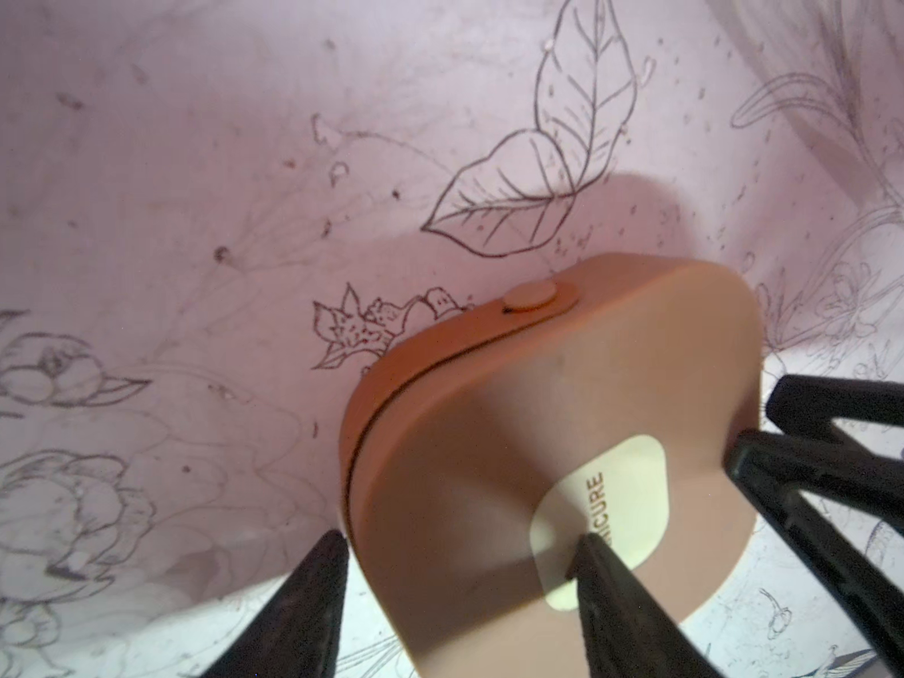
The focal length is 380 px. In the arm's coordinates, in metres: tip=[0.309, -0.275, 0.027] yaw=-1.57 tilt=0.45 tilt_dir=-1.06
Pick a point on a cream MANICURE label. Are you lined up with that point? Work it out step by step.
Cream MANICURE label: at (617, 505)
Going straight down, the gripper lands at: (464, 555)
Offset right in the image ≈ 0.035 m
Offset up in the image ≈ 0.013 m
Image right, in the arm's axes = (cos(yaw), sin(yaw)) = (cos(-1.57), sin(-1.57)) = (0.001, -1.000)
Image up, in the arm's axes = (-sin(yaw), cos(yaw)) = (1.000, 0.001)
Move = offset right × image right + offset up × image up = 0.035 × (0.001, -1.000) + 0.013 × (1.000, 0.001) = (0.013, -0.035) m
Target = tip + move = (0.309, -0.275) + (0.013, -0.035) = (0.322, -0.310) m
Distance to move = √(0.013² + (-0.035)²) = 0.037 m
Lined up (within 0.02 m)? 0.037 ≥ 0.02, so no
